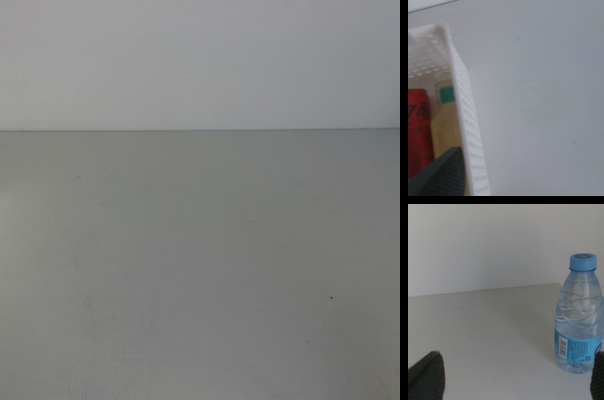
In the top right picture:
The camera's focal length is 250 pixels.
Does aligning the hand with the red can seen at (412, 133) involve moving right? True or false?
False
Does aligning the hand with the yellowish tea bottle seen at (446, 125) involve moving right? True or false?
False
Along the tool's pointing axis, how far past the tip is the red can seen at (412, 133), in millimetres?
221 millimetres
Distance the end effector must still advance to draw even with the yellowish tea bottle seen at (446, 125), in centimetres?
22.5 centimetres
